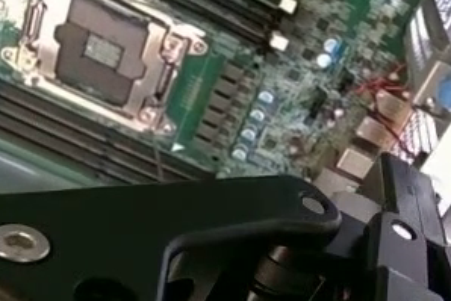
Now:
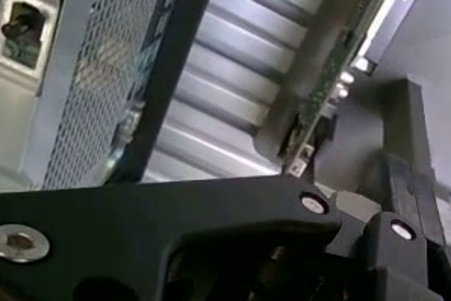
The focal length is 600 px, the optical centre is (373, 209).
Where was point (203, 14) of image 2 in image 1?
hidden
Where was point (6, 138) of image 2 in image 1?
hidden
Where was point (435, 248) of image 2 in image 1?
on the gripper
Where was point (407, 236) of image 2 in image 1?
on the gripper
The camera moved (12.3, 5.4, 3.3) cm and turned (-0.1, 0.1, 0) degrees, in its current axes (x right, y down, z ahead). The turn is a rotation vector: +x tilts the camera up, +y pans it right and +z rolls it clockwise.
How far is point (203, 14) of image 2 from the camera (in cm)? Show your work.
In image 1: hidden, so can't triangulate
Estimated depth ≈ 32.9 cm
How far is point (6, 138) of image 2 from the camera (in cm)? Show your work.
In image 1: hidden, so can't triangulate
Estimated depth ≈ 19.9 cm
